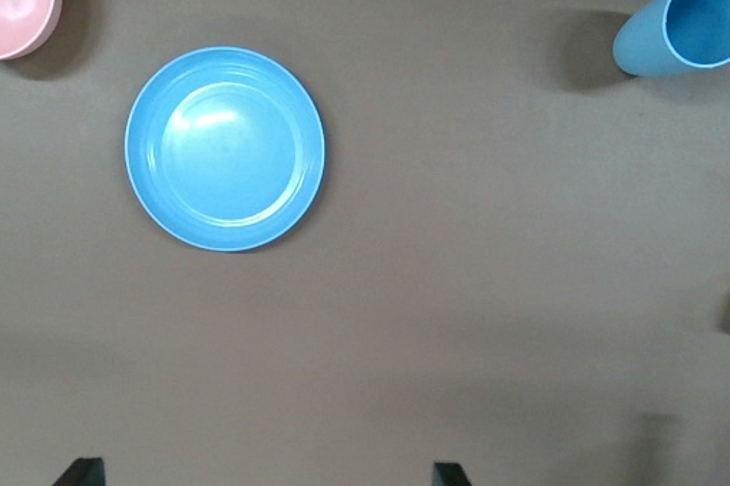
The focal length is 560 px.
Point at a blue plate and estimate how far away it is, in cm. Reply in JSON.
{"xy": [225, 152], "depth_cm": 56.5}
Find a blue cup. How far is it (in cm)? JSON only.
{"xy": [700, 23], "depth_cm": 50.5}
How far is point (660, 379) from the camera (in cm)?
60.5
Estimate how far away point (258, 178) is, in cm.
56.8
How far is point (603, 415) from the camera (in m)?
0.612
